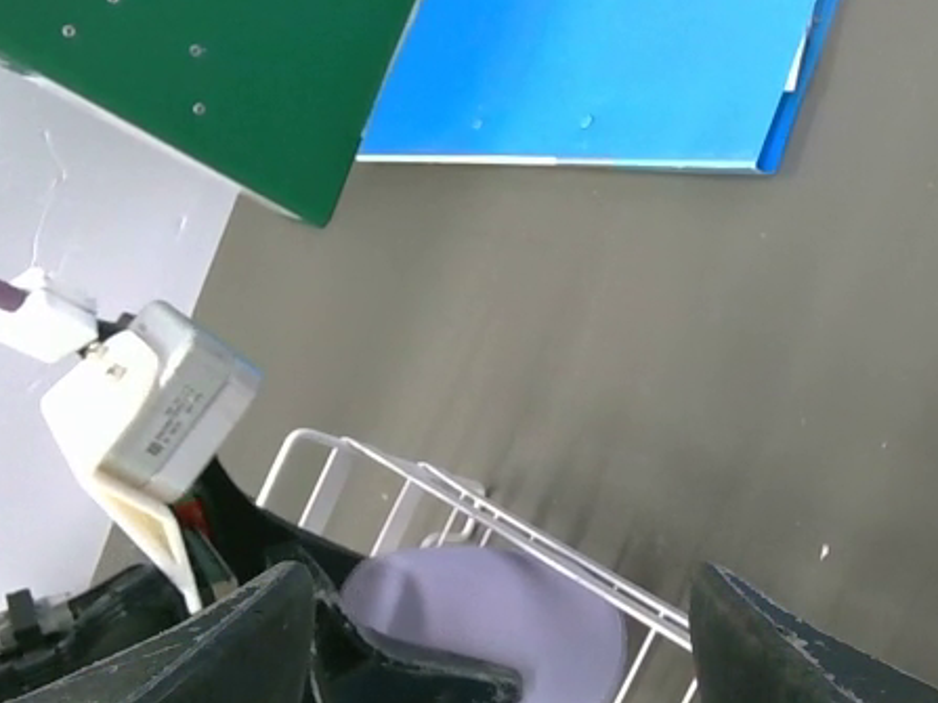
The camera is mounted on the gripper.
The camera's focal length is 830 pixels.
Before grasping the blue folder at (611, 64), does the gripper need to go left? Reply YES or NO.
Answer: NO.
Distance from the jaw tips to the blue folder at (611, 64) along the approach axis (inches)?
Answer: Roughly 15.6 inches.
